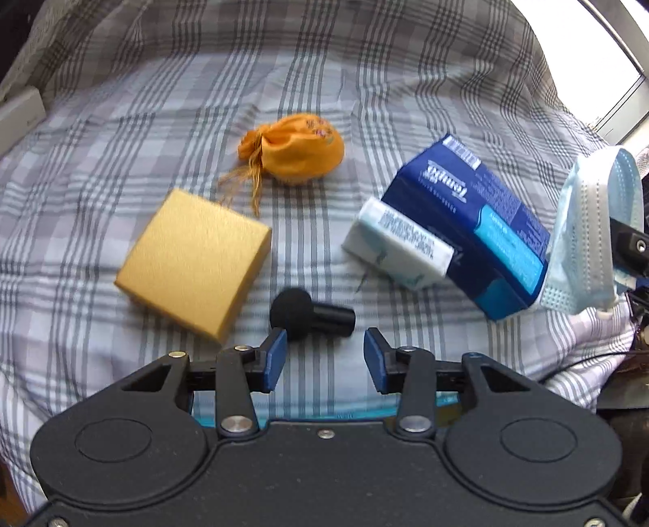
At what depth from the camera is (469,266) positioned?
23.4 cm

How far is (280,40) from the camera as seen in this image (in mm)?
357

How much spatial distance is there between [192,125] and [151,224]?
0.152 metres

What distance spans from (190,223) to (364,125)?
0.231 metres

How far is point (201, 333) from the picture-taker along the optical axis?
6.90 inches

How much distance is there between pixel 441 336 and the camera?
24.0 cm

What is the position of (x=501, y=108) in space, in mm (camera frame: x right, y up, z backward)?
(324, 292, -441)

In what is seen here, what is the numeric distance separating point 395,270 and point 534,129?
494mm

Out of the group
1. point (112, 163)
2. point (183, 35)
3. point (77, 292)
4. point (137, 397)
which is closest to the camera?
point (137, 397)

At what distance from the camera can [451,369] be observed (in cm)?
8.9

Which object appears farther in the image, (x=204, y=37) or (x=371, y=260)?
(x=204, y=37)

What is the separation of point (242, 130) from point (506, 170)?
1.131ft

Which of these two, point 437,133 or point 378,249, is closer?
point 378,249

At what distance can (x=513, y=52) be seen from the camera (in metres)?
0.371

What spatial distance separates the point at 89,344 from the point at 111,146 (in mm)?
208

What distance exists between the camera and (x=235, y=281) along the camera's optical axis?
7.37 inches

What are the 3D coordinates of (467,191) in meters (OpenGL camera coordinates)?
(0.117, 0.061, -0.229)

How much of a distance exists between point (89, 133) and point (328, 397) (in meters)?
0.378

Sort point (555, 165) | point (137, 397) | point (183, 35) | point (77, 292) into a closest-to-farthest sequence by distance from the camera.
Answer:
point (137, 397)
point (77, 292)
point (183, 35)
point (555, 165)

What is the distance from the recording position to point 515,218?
23.3 cm

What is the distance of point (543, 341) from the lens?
260 mm

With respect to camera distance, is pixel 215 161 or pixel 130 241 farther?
pixel 215 161

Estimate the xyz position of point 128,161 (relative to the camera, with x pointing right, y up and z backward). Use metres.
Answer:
(-0.200, 0.104, -0.245)
